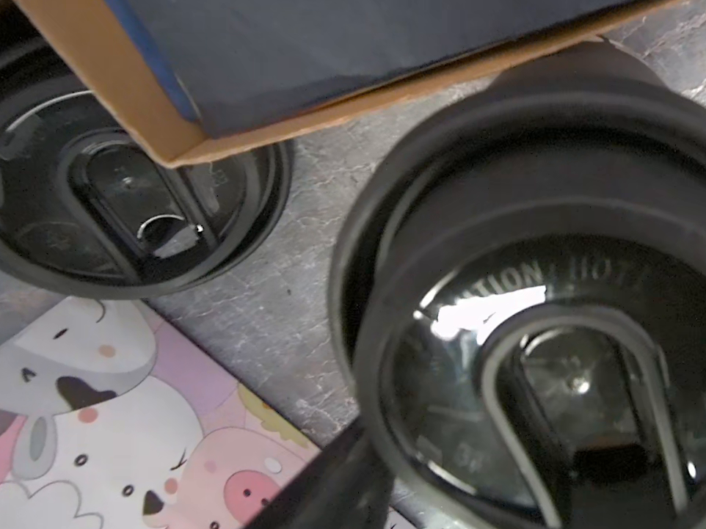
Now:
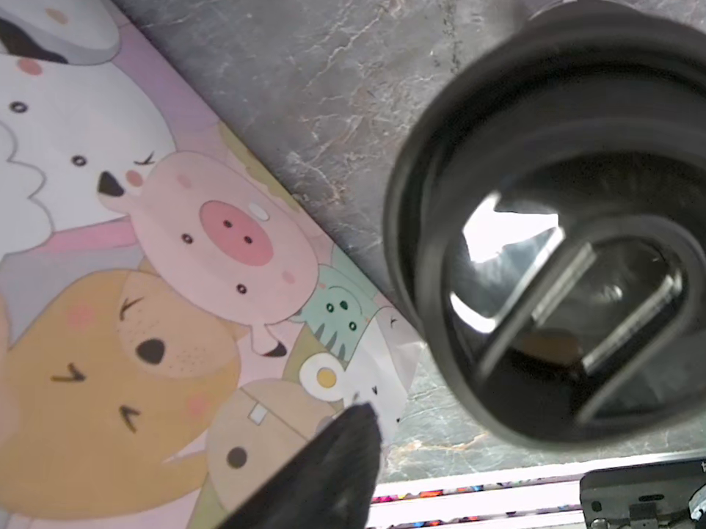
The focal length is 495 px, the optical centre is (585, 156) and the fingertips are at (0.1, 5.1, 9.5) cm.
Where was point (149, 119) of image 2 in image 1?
[181, 417]
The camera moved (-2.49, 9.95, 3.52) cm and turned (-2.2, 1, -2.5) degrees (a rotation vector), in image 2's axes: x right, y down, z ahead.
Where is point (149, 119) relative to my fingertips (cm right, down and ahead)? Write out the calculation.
Same point in image 1: (181, 417)
Lens distortion: small, but non-square pixels can throw off triangulation
Estimated depth: about 17.4 cm
Right of the camera = (x - centre x) * depth / focal length = (149 - 585) * 17.4 / 495 = -15.3 cm
Down from the camera = (y - centre y) * depth / focal length = (119 - 156) * 17.4 / 495 = -1.3 cm
From the fingertips = (right, down, depth) - fingertips = (-15.3, -1.3, 17.4) - (0.1, 5.1, 9.5) = (-15.4, -6.4, 7.9) cm
Between the fingers? no
